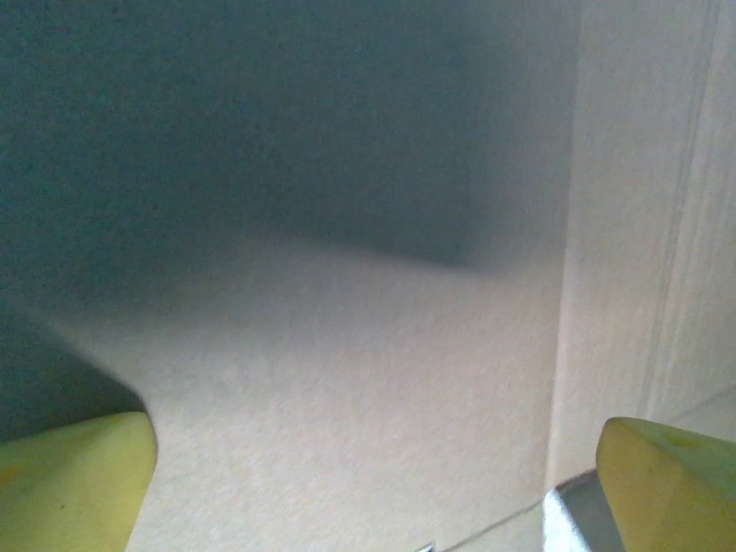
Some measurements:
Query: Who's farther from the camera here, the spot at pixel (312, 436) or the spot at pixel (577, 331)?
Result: The spot at pixel (577, 331)
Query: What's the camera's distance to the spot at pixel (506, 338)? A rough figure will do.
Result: 14 cm
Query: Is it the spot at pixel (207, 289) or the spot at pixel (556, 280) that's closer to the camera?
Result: The spot at pixel (207, 289)
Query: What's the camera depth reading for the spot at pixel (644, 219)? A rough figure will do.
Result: 15 cm
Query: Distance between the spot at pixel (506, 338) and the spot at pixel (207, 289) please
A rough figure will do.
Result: 9 cm
